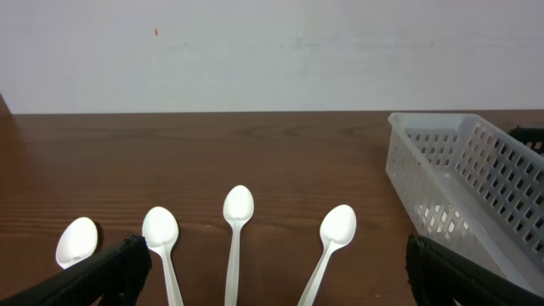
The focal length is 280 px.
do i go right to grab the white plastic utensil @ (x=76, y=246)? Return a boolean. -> false
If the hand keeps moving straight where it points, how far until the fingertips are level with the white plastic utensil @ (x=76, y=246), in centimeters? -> approx. 14.5 centimeters
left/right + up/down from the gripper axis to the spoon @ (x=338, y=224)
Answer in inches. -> right 2.9 inches, down 5.5 inches
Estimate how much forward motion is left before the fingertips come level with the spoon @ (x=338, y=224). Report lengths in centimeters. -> approx. 17.8 centimeters
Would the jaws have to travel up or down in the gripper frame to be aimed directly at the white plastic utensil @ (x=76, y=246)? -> down
